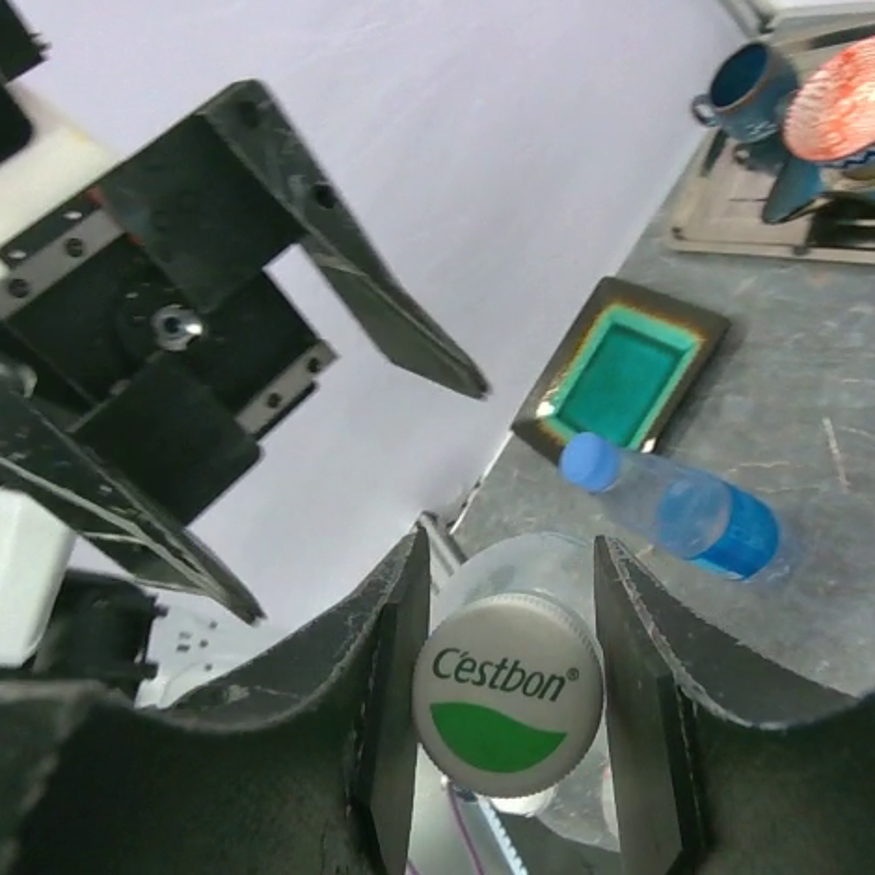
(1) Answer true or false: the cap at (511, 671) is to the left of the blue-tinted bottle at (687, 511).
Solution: True.
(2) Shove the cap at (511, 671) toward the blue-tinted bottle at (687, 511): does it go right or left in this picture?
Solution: Right.
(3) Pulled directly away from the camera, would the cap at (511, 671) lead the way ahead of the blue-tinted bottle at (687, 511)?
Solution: No.
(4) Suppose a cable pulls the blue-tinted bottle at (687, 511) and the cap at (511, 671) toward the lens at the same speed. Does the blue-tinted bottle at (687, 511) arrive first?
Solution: No.
